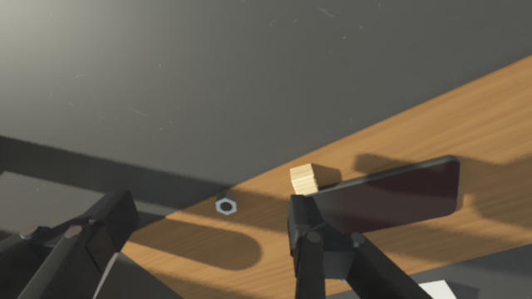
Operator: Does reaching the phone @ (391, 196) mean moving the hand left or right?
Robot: right
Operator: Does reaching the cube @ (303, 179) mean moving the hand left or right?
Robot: right
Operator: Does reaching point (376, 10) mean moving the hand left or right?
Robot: right
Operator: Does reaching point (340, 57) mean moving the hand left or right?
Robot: right
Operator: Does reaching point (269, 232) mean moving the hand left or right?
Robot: right
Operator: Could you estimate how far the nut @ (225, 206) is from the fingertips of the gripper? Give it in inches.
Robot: 5.0
